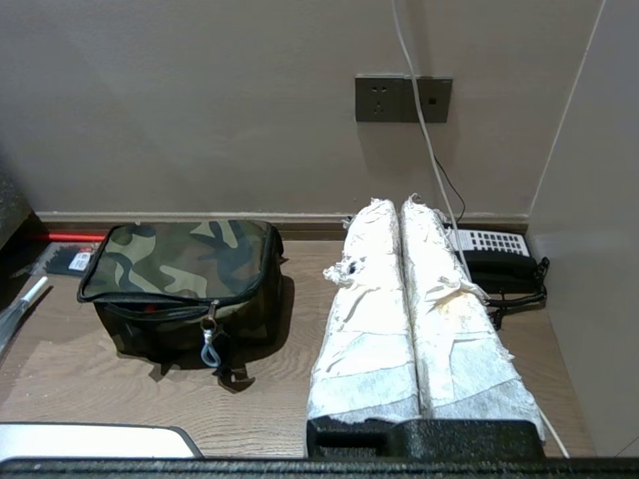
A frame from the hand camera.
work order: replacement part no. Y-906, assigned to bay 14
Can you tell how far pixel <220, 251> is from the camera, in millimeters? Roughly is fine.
807

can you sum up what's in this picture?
a gripper with two white-wrapped fingers reaches over a wood-look surface holding a camo bag and a phone, with outlets on the wall behind.

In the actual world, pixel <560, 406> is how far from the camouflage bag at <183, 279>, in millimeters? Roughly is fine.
702

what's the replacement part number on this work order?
the part number is Y-906.

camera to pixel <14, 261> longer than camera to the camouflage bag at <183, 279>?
yep

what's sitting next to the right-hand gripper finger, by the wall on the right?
a telephone

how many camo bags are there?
there's just one camo bag.

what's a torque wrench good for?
it lets you tighten a bolt to a specific torque so it isn't too loose or too tight.

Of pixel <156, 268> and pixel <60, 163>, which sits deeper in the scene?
pixel <60, 163>

